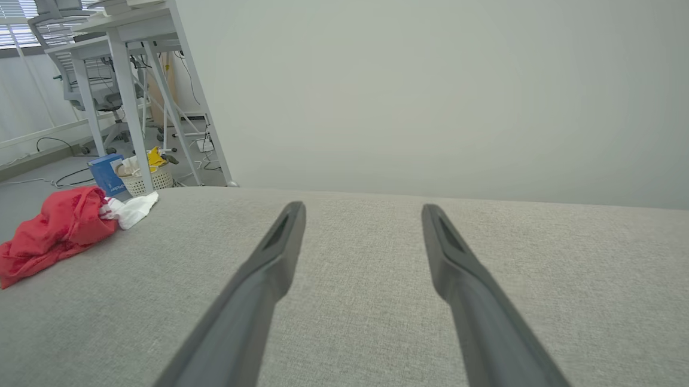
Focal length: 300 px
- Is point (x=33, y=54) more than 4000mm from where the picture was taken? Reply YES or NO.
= NO
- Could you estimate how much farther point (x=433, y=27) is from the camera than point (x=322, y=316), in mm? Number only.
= 250
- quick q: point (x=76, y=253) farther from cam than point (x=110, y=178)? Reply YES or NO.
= NO
